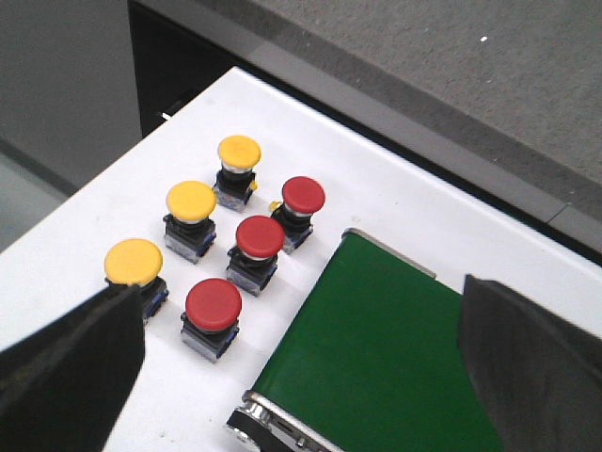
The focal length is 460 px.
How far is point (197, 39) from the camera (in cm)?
59.4
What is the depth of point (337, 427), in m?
0.292
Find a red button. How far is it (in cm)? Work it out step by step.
Pixel: (213, 301)
Edge pixels: (185, 305), (241, 305)
Apparent size = 241 - 185 = 56 px
Real size ≈ 3.7 cm
Depth = focal length * real size / apparent size = 460 * 3.7 / 56 = 30.4 cm
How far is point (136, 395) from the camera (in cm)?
34.3
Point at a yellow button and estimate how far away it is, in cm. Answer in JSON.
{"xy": [134, 261], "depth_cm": 32.2}
